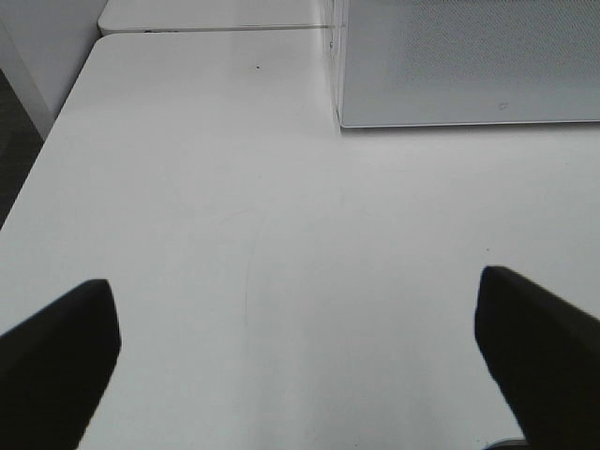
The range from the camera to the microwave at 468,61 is 46.2 centimetres.
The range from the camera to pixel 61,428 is 9.5 centimetres.
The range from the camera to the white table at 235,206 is 47.7 centimetres.
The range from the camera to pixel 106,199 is 48.8 centimetres.
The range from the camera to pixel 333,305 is 40.2 centimetres.
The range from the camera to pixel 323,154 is 52.5 centimetres.
